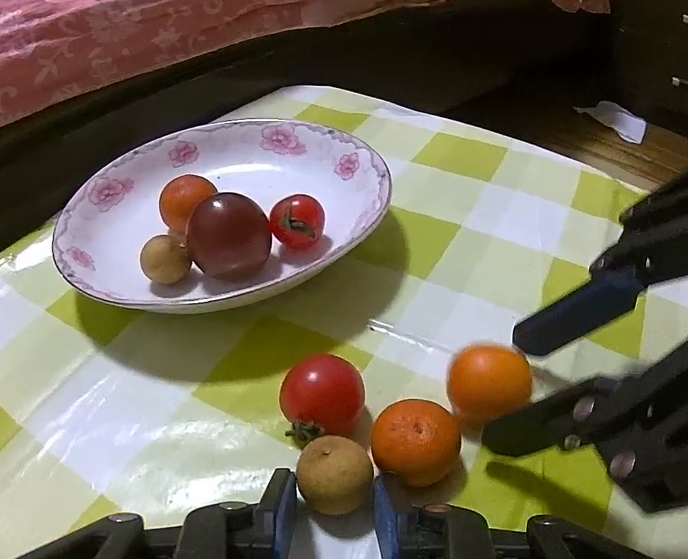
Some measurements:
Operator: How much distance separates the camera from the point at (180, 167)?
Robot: Approx. 31.0 centimeters
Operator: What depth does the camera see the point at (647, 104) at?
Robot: Approx. 119.2 centimeters
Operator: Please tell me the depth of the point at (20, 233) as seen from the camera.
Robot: Approx. 28.6 centimeters
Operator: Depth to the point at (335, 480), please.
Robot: Approx. 14.1 centimeters
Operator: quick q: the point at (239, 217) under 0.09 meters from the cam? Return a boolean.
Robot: False
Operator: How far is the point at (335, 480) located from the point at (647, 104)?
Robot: Approx. 148.0 centimeters
